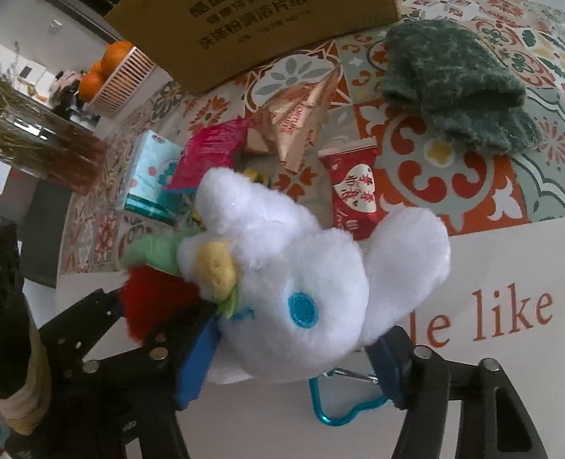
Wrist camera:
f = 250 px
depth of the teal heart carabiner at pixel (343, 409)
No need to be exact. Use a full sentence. Along the camera's viewing axis, the teal heart carabiner at pixel (343, 409) is 4 in out.
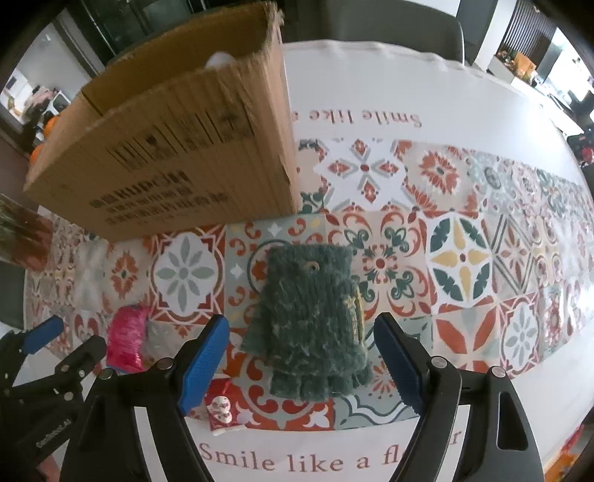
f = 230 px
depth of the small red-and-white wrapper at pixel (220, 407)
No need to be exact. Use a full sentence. Along the camera's viewing axis, the small red-and-white wrapper at pixel (220, 407) is 6 in out.
